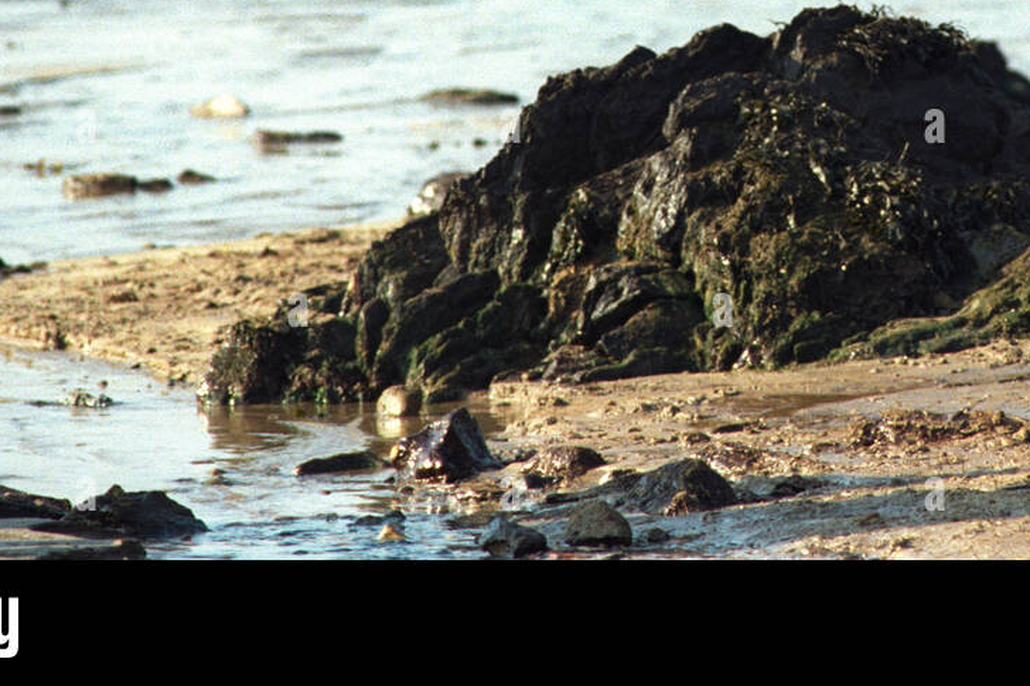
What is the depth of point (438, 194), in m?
15.766
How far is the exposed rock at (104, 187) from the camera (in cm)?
1762.5
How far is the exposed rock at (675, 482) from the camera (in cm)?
1037.5
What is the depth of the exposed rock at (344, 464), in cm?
1163.3
